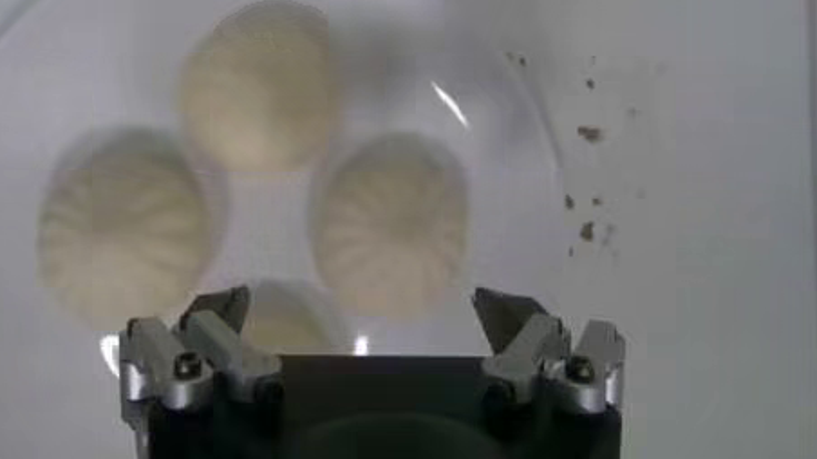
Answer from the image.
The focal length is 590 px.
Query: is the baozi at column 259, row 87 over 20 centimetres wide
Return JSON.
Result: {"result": false}
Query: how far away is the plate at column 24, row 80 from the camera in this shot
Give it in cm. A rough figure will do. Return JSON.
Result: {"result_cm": 28}
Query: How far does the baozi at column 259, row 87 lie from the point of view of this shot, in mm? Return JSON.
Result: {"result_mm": 303}
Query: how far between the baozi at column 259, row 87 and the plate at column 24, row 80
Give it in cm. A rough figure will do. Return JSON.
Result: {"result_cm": 11}
